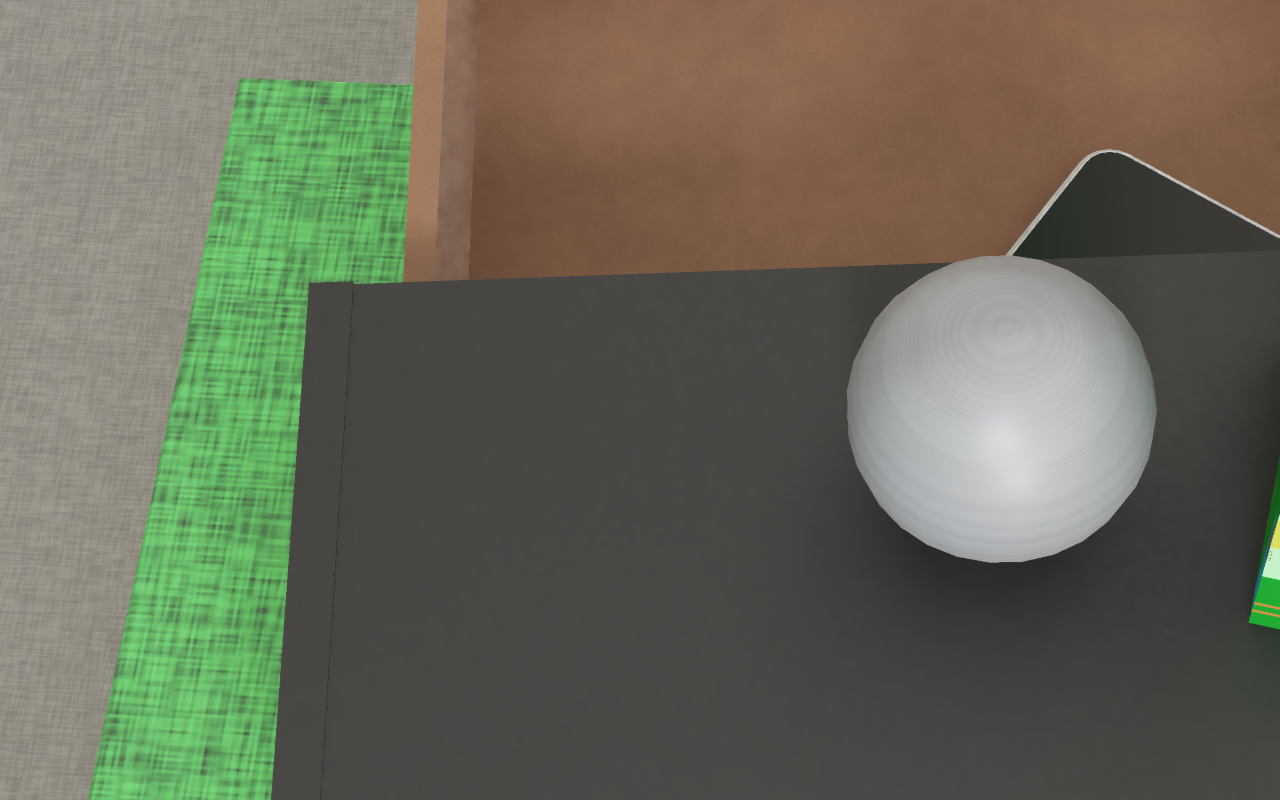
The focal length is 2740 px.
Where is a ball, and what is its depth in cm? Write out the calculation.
Pixel: (1001, 409)
Endpoints: (847, 408), (1156, 408)
Span in pixels = 1156 - 847 = 309 px
Physical span ≈ 6.5 cm
Distance from the camera = focal length · physical span / span in pixels = 2740 · 6.5 / 309 = 57.6 cm
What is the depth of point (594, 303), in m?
0.656
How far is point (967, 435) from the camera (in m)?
0.564
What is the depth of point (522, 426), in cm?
64.0
